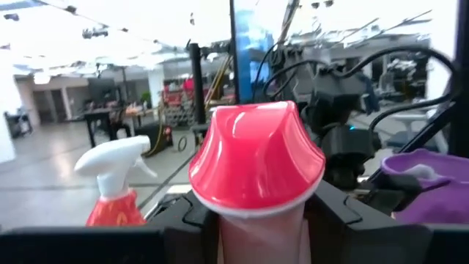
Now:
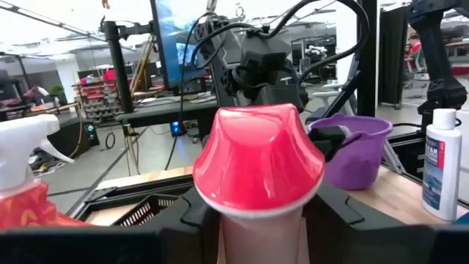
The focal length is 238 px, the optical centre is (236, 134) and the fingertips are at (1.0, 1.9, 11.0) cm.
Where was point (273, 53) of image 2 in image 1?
[346, 94]
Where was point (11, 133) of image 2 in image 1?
[118, 151]
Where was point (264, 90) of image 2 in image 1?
[334, 131]
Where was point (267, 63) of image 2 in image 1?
[339, 103]
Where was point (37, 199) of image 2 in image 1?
[129, 204]
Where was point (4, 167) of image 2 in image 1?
[110, 177]
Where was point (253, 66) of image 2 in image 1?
[324, 105]
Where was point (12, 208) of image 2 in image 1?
[111, 210]
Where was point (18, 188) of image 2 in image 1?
[117, 195]
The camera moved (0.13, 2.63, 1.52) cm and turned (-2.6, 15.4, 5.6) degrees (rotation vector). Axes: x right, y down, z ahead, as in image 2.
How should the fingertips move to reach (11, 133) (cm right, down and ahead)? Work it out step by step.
Match in image 1: (118, 151)
Lens distortion: small
Without the rotation = (118, 151) rotated by (2.6, -15.4, -5.6) degrees = (27, 160)
Parallax in y = 160 − 133 = 27 px
Pixels from centre = 160 − 134 = 26 px
Depth = (focal length × move down − pixels from centre × move ahead) ÷ parallax = (238 × 2.63 − 26 × 1.52) ÷ 27 = (625.94 − 39.52) ÷ 27 = 586.42 ÷ 27 = 21.7 cm
Right of the camera ≈ -20.8 cm
Down from the camera ≈ -0.1 cm
Offset = (right, down, depth) − fingertips = (-20.8, -0.1, 21.7) − (1.0, 1.9, 11.0) = (-21.8, -2.0, 10.7) cm
Between the fingers? no
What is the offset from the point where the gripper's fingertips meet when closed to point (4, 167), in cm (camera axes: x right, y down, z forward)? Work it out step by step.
Match in image 1: (110, 177)
Lens distortion: small
Without the rotation = (110, 177) rotated by (2.6, -15.4, -5.6) degrees = (20, 192)
Parallax in y = 192 − 167 = 25 px
Pixels from centre = 192 − 134 = 58 px
Depth = (focal length × move down − pixels from centre × move ahead) ÷ parallax = (238 × 2.63 − 58 × 1.52) ÷ 25 = (625.94 − 88.16) ÷ 25 = 537.78 ÷ 25 = 21.5 cm
Right of the camera ≈ -21.3 cm
Down from the camera ≈ 3.0 cm
Offset = (right, down, depth) − fingertips = (-21.3, 3.0, 21.5) − (1.0, 1.9, 11.0) = (-22.3, 1.1, 10.5) cm
Between the fingers? no
